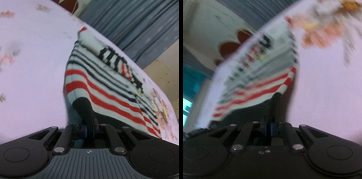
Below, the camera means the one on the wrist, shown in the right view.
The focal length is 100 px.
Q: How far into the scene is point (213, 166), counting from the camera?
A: Around 0.034 m
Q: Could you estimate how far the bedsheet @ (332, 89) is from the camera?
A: Around 0.134 m
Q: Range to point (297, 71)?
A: Around 0.205 m
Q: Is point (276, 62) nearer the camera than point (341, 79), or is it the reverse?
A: Point (341, 79)
